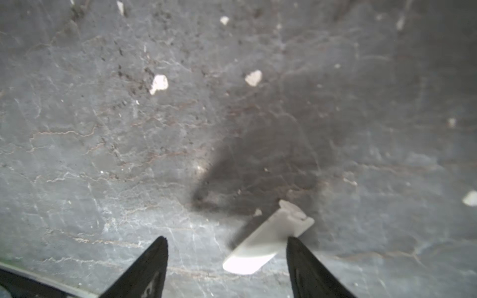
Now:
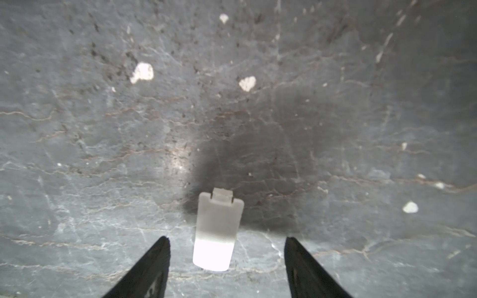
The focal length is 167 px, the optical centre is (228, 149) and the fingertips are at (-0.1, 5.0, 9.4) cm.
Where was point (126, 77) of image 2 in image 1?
[146, 90]
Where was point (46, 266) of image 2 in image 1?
[98, 261]
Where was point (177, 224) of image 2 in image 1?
[200, 223]
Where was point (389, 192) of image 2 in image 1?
[439, 181]
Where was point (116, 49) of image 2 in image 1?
[136, 67]
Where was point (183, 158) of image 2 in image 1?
[200, 158]
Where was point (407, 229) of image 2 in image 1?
[473, 227]
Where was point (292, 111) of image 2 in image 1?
[303, 100]
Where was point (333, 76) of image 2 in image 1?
[345, 55]
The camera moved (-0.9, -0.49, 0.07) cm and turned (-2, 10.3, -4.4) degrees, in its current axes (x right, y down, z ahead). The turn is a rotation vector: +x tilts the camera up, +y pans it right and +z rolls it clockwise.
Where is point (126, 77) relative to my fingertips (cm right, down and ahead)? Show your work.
Same point in image 1: (146, 90)
Lens distortion: small
With the camera's turn undone = (146, 90) rotated by (2, -10.3, 4.4) degrees = (109, 68)
Parallax in x = 109 − 126 = -17 px
Pixels from centre = 109 − 228 = -119 px
Depth = (focal length × move right − pixels from centre × move ahead) ÷ parallax = (167 × (-0.9) − (-119) × 0.07) ÷ (-17) = (-150.3 − (-8.33)) ÷ (-17) = -141.97 ÷ (-17) = 8.4 cm
Right of the camera ≈ -5.1 cm
Down from the camera ≈ -3.4 cm
Offset = (right, down, depth) − fingertips = (-5.1, -3.4, 8.4) − (-0.1, 5.0, 9.4) = (-5.0, -8.4, -1.0) cm
Is that point where the fingertips would close? no
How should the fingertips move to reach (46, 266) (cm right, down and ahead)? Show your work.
Same point in image 1: (98, 261)
Lens distortion: small, but non-square pixels can throw off triangulation
Estimated depth ≈ 13.5 cm
Right of the camera ≈ -14.7 cm
Down from the camera ≈ 8.9 cm
Offset = (right, down, depth) − fingertips = (-14.7, 8.9, 13.5) − (-0.1, 5.0, 9.4) = (-14.6, 3.9, 4.1) cm
Is that point where the fingertips would close? no
